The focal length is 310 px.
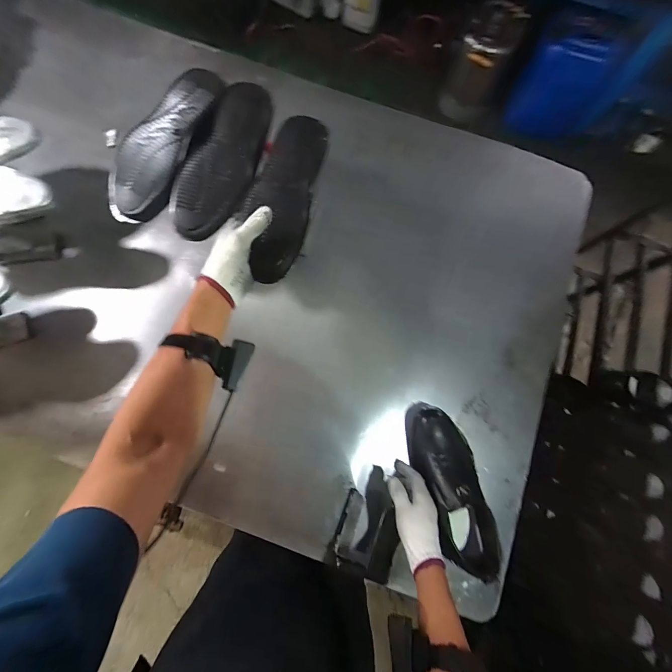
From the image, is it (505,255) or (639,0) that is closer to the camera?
(505,255)

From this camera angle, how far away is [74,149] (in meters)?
0.793

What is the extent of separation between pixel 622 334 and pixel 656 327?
0.097 meters

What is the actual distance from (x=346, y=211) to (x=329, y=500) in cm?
59.8

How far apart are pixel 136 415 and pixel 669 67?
7.563 feet

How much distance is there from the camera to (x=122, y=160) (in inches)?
20.04

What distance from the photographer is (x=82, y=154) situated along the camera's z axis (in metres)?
0.805

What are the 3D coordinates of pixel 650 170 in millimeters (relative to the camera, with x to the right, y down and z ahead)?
(1492, -786, 1484)

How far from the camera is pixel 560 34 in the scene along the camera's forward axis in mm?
1211

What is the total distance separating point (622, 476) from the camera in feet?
2.590

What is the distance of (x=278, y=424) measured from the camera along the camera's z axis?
684 millimetres

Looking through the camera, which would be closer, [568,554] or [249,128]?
[249,128]

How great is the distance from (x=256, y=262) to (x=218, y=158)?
0.600ft

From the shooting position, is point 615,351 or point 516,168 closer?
point 516,168

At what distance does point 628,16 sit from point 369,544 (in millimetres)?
1779

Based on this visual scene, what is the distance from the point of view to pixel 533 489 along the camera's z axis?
1.053 m

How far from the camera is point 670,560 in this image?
0.673m

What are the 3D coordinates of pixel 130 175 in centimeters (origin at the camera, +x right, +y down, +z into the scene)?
(-33.2, -26.0, 50.5)

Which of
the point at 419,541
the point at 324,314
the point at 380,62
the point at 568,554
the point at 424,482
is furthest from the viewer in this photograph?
the point at 380,62

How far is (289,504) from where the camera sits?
63.2cm

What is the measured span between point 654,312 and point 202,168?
4.130ft

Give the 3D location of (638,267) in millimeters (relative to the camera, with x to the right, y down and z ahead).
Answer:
(911, -207, 943)

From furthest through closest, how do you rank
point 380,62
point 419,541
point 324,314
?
point 380,62, point 324,314, point 419,541
